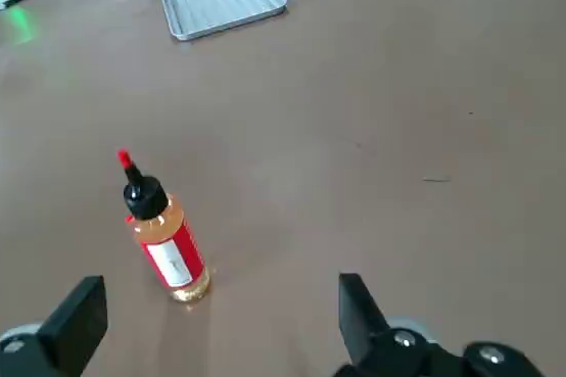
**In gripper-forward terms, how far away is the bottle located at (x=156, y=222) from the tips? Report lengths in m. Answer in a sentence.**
The forward distance from the fingertips along the tool axis to the bottle located at (x=156, y=222) is 0.076 m.

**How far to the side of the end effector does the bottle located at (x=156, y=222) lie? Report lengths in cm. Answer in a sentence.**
To line the gripper up with the bottle located at (x=156, y=222), it needs to move 4.5 cm left.

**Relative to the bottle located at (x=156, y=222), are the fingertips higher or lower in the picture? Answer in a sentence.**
The fingertips are lower in the picture.

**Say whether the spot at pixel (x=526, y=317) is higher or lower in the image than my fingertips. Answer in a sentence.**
The spot at pixel (x=526, y=317) is lower in the image.

